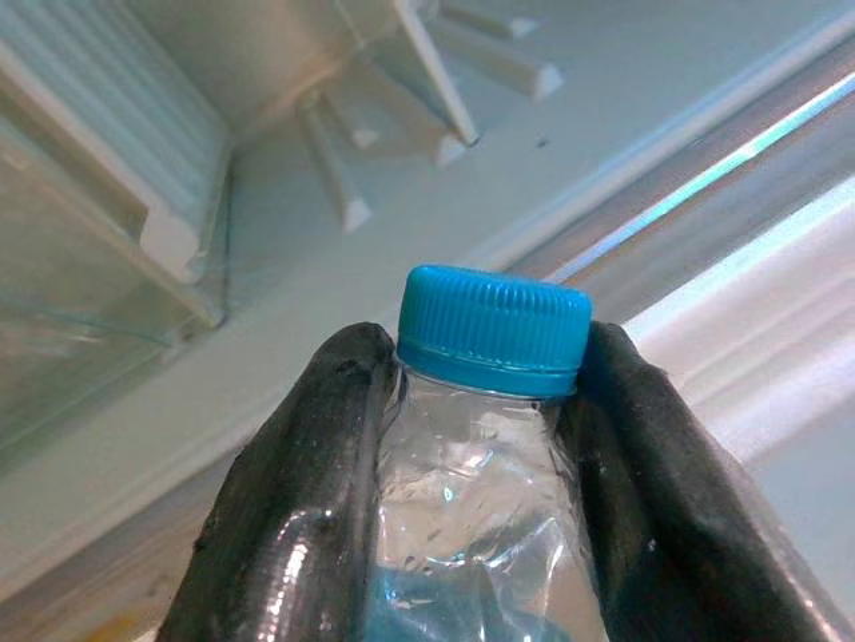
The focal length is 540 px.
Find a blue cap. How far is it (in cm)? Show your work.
Location: (500, 333)
Edges: (400, 315), (584, 348)
Size in the image = √((584 − 400)² + (348 − 315)²) = 187 px
Physical size ≈ 2.9 cm
Depth = focal length × physical size / size in the image = 540 × 2.9 / 187 = 8.4 cm
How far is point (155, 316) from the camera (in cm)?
29.9
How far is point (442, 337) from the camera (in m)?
0.082
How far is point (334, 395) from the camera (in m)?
0.071
